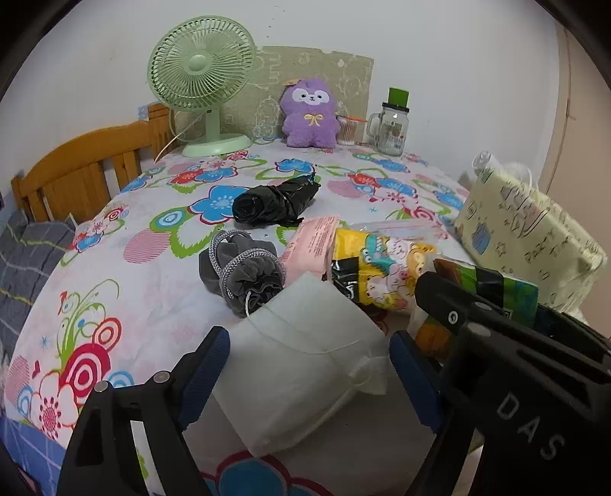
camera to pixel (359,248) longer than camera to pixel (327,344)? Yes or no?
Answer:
yes
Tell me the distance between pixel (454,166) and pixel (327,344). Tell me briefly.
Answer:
Estimated: 92.5 centimeters.
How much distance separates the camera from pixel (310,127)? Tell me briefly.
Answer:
Estimated at 47.6 centimeters.
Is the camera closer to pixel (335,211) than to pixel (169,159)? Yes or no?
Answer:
yes
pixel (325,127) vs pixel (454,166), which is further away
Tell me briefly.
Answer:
The farther one is pixel (454,166).
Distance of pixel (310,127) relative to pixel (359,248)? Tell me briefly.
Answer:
Roughly 45.0 centimeters in a straight line.
